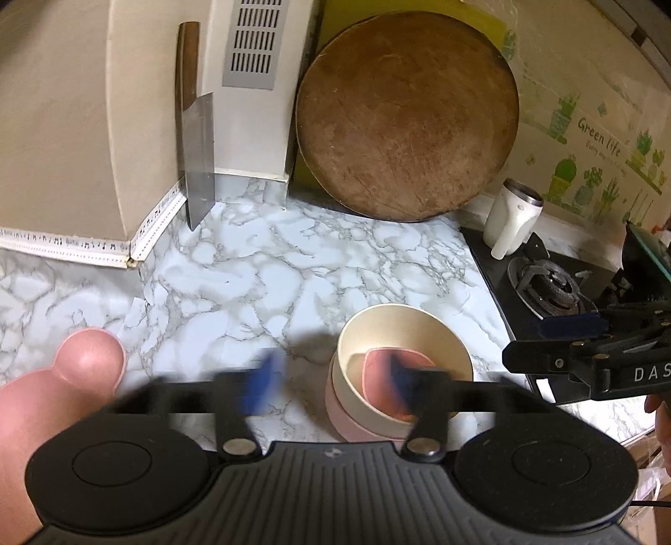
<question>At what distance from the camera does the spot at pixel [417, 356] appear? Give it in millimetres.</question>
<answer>269 mm</answer>
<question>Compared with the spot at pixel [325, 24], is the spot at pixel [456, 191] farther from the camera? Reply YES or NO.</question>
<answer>YES</answer>
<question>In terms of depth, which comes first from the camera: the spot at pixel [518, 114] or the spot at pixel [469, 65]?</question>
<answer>the spot at pixel [469, 65]</answer>
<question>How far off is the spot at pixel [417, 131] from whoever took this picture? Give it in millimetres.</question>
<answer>442 mm</answer>
